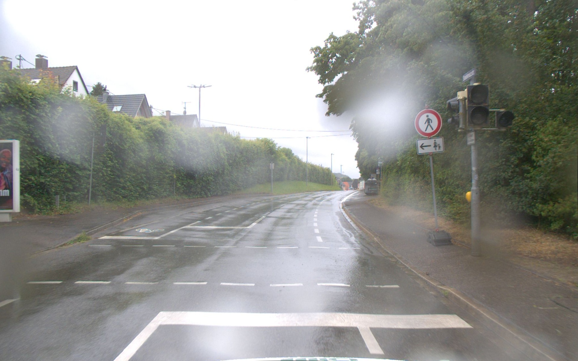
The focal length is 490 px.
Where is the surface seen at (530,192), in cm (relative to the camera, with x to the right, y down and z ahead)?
(502, 31, 1031)

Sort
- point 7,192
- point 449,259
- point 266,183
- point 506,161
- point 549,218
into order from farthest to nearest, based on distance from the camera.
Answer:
point 266,183 > point 7,192 > point 506,161 > point 549,218 > point 449,259

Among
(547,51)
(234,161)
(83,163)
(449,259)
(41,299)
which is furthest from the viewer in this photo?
(234,161)

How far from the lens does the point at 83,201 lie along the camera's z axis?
19.7m

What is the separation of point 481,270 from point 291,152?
199 ft

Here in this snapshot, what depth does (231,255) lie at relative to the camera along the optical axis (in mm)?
9900

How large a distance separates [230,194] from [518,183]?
3303cm

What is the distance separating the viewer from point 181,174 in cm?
3067

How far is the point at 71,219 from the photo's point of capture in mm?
16401

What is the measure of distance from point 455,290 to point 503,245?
3.65 meters

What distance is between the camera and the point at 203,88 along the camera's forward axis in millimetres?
37386

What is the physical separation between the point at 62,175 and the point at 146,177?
25.2 ft

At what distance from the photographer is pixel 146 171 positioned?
82.3ft

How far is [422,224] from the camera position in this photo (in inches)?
572

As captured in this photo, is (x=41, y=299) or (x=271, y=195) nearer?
(x=41, y=299)

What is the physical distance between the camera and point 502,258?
862 centimetres

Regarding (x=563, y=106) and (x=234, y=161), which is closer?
(x=563, y=106)

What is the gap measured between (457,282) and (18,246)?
890 centimetres

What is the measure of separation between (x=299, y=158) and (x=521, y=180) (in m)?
67.4

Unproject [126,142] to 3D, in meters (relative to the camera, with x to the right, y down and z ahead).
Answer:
(-7.55, -1.52, 21.92)

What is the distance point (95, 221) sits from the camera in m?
15.9

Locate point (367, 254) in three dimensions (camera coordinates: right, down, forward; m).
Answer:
(1.66, 1.65, 10.90)
